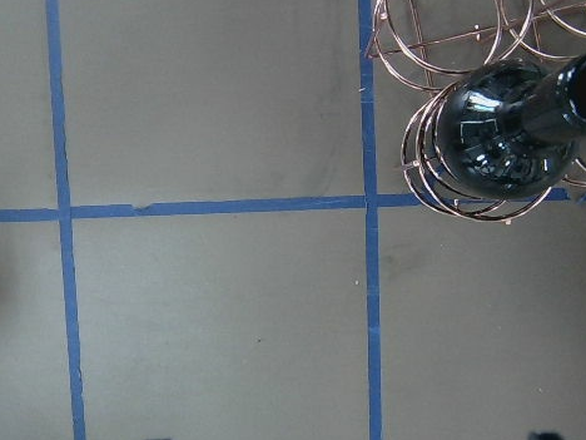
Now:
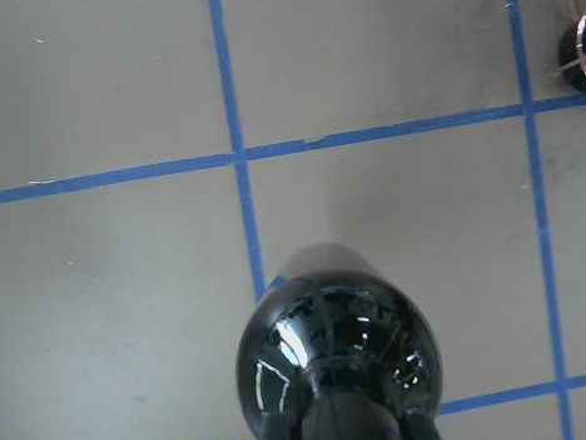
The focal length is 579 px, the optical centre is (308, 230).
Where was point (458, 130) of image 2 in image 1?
[295, 213]
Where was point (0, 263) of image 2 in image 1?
out of view
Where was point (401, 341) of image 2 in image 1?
moved
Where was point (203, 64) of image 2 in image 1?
[35, 118]
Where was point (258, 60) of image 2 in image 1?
[92, 120]
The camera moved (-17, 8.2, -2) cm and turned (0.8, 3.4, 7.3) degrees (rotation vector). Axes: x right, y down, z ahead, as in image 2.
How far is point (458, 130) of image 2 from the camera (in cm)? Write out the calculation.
Match in image 1: (295, 213)
Lens distortion: small
With the camera's turn undone = (295, 213) rotated by (-0.8, -3.4, -7.3) degrees = (259, 225)
Disparity in x = 259 − 458 = -199 px
Pixels from centre = 259 − 308 = -49 px
Depth = (focal length × move right − pixels from centre × move ahead) ÷ disparity = (579 × (-17) − (-49) × (-2)) ÷ (-199) = (-9843 − 98) ÷ (-199) = -9941 ÷ (-199) = 50.0 cm
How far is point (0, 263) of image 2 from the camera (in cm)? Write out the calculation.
Match in image 1: out of view, so can't triangulate
Depth ≈ 46.4 cm
